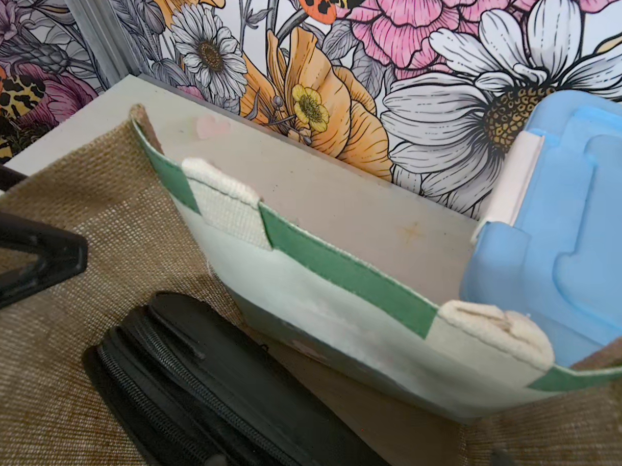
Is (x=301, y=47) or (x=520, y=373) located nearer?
(x=520, y=373)

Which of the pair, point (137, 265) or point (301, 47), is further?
point (301, 47)

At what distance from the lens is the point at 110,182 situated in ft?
0.620

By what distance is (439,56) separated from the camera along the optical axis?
0.362 metres

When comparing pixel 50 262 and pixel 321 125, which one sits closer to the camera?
pixel 50 262

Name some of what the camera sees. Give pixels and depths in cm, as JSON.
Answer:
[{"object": "black zipped case", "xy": [243, 405], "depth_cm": 17.4}]

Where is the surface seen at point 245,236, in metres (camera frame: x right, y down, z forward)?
(-0.030, 0.003, 0.170)

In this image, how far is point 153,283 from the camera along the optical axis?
224 mm

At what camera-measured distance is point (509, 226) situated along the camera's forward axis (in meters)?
0.213

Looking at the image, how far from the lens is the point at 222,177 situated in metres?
0.152

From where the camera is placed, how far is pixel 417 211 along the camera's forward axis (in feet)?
1.472

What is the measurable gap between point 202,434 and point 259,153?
397mm

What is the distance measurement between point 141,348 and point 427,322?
15.8cm

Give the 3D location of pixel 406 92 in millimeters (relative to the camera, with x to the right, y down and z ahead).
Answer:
(115, -151, 408)

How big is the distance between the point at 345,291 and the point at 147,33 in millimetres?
597

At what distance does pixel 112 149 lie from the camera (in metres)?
0.183

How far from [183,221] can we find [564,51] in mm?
342

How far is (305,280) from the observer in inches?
6.63
